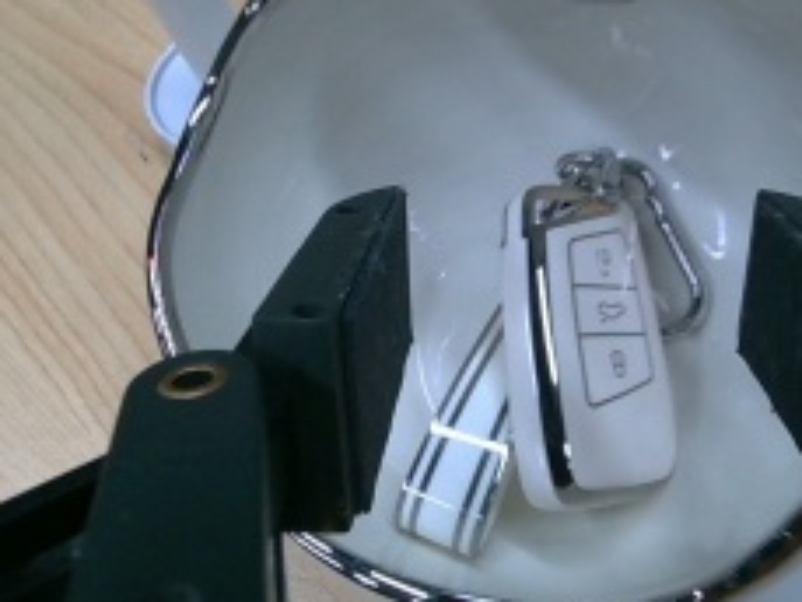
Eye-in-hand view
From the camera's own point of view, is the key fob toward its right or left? right
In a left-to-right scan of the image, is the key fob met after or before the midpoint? after
